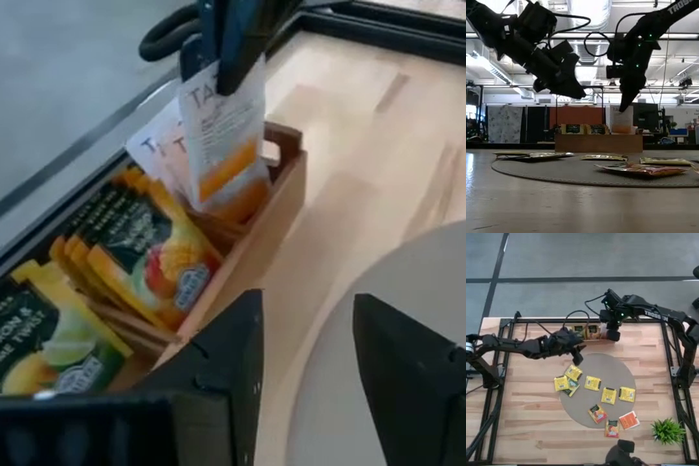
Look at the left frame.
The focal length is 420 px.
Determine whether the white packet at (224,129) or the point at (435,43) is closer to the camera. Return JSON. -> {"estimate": "white packet at (224,129)"}
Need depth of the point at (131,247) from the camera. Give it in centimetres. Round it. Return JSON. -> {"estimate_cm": 23}
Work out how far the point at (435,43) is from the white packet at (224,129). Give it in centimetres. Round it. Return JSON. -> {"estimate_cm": 34}
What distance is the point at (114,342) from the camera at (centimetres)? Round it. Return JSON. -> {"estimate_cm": 23}
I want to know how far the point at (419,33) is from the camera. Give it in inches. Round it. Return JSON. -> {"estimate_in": 18}
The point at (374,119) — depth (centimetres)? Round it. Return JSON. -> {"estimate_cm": 39}
